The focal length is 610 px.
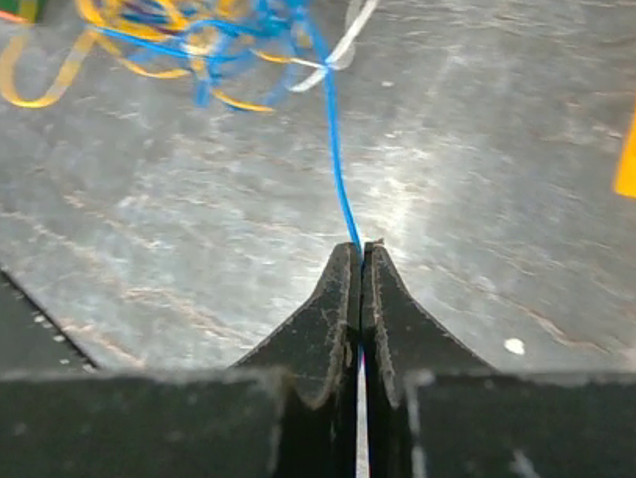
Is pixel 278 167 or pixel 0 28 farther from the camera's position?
pixel 0 28

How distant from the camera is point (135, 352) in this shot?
35.1cm

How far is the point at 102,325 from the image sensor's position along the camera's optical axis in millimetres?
361

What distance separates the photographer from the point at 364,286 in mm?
118

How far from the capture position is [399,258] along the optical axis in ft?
0.944

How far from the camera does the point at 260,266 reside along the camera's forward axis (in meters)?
0.320

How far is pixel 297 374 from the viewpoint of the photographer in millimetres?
78

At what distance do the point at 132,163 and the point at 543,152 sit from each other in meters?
0.227

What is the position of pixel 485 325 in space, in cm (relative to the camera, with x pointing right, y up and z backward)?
(7.5, -3.8, -27.1)

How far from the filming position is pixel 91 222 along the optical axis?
0.367 meters

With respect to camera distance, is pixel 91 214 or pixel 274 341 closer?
pixel 274 341

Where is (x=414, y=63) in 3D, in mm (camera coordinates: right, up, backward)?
(47, 85, -287)

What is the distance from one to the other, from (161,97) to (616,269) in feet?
0.834

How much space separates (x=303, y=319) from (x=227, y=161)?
0.239 m

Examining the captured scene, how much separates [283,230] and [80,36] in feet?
0.611

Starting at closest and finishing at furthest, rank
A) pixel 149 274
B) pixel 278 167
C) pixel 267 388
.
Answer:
pixel 267 388, pixel 278 167, pixel 149 274

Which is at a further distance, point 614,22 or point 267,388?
point 614,22

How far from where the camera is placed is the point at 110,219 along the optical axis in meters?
0.361

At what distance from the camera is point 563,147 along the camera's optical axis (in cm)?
25.8

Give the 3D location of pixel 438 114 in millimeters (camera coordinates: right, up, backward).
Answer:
(57, 59, -282)

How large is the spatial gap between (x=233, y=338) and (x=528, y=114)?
0.184 meters

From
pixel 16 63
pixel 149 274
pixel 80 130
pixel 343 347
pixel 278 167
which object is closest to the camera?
pixel 343 347

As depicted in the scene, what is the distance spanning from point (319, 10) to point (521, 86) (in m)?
0.113
